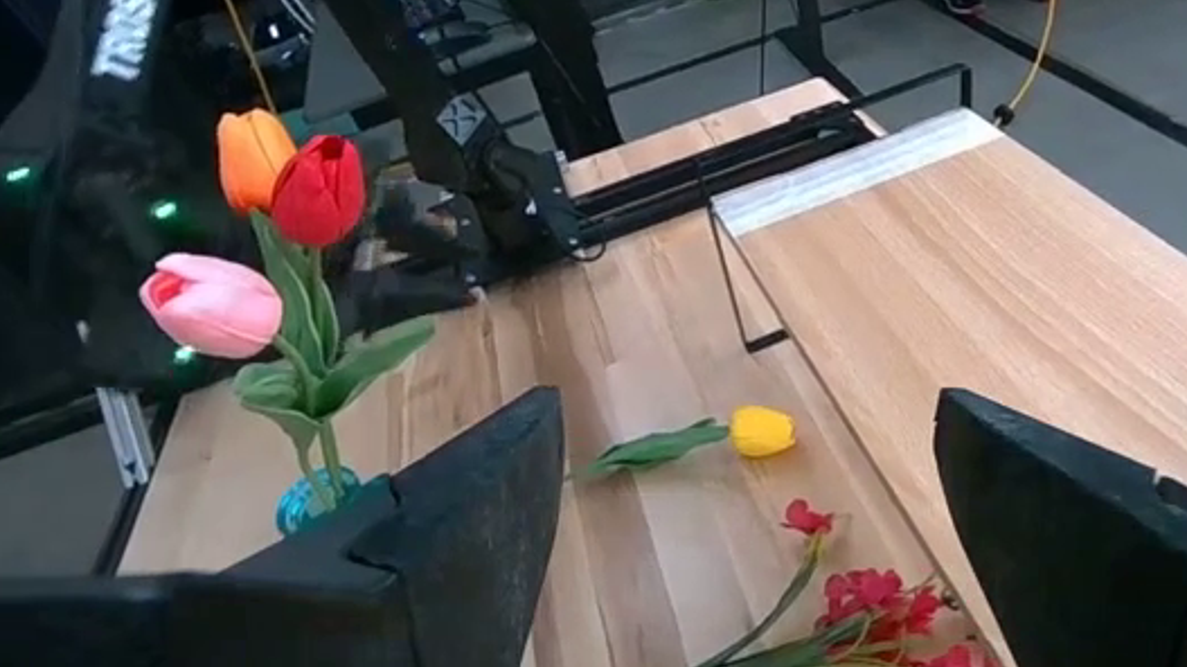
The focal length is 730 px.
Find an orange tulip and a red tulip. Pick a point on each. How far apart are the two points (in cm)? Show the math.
Orange tulip: pixel (255, 143), depth ≈ 29.8 cm
Red tulip: pixel (320, 197), depth ≈ 27.8 cm
Offset across the image ≈ 4.5 cm
Depth offset = 29.8 - 27.8 = 2.0 cm
Straight-line distance = sqrt(offset across the image^2 + depth offset^2) = sqrt(4.5^2 + 2.0^2) = 4.9 cm
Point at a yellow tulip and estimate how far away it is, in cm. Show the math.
Location: (760, 431)
Edge pixels: (730, 431), (793, 431)
Size in the image = 793 - 730 = 63 px
Real size ≈ 4.3 cm
Distance from the camera = focal length * real size / size in the image = 730 * 4.3 / 63 = 49.8 cm
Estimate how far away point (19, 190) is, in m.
0.39
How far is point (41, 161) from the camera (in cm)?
38.3
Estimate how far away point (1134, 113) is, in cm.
223.3
